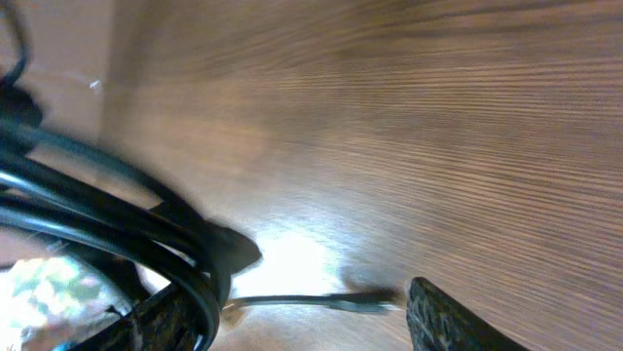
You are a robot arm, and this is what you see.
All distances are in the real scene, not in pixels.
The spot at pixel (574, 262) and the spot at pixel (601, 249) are 1.1 cm apart.
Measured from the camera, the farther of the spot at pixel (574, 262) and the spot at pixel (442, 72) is the spot at pixel (442, 72).
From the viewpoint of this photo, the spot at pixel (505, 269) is 14.7 cm away.
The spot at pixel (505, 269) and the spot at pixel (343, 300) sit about 10.3 cm from each other.
